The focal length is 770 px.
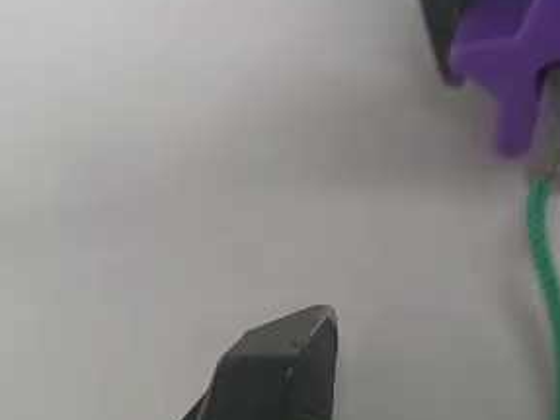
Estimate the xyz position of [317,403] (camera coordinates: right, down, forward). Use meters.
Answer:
(0.004, 0.020, 0.080)

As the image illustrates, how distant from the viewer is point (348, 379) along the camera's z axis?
0.100 m

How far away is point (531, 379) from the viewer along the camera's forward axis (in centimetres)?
9.5

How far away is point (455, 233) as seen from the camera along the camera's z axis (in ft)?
0.377

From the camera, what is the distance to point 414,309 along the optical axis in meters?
0.107

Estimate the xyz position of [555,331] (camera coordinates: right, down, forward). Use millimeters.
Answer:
(37, 16, 99)

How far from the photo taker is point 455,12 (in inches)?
4.58

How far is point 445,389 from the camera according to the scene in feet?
0.318

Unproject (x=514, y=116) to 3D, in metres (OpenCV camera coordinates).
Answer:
(0.036, -0.015, 0.117)

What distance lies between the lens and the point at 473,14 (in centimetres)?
11.4

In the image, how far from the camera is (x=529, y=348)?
0.098 metres

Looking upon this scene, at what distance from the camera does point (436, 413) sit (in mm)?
94
